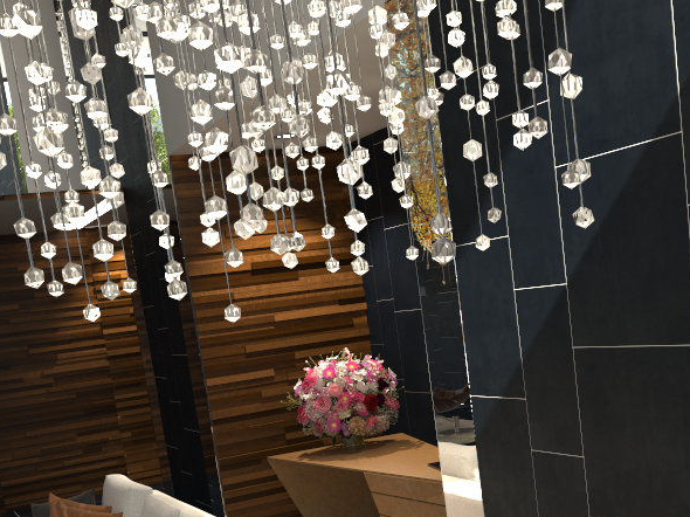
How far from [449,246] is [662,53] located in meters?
1.34

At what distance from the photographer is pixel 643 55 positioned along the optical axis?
283 cm

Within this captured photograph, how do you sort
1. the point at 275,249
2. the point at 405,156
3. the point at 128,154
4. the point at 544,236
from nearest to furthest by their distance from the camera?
1. the point at 275,249
2. the point at 544,236
3. the point at 405,156
4. the point at 128,154

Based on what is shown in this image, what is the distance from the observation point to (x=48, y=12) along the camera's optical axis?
322 inches

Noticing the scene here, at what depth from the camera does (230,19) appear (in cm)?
257

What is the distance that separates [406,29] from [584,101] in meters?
1.09

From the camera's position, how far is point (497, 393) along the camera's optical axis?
11.8 feet

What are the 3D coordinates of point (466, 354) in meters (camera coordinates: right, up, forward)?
(0.45, -0.36, 3.79)

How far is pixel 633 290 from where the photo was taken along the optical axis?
2915mm

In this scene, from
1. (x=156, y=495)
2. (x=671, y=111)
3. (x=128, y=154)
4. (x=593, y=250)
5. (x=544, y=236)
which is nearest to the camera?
(x=671, y=111)

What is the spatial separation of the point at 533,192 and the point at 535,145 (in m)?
0.14

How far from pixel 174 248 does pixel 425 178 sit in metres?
3.54

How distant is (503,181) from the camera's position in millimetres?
3474

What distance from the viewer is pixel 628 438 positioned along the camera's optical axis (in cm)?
297

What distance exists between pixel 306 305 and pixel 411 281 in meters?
0.88

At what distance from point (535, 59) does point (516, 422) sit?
1.20 metres

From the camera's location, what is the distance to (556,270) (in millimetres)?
3243

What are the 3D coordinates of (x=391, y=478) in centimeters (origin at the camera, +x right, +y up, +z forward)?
(25, -121, 546)

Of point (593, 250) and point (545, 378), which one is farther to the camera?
point (545, 378)

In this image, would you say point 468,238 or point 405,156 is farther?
point 405,156

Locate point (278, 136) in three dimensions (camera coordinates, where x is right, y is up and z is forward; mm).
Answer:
(-421, 762, 6855)

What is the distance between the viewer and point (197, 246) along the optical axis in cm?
703

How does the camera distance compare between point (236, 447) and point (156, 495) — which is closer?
point (156, 495)
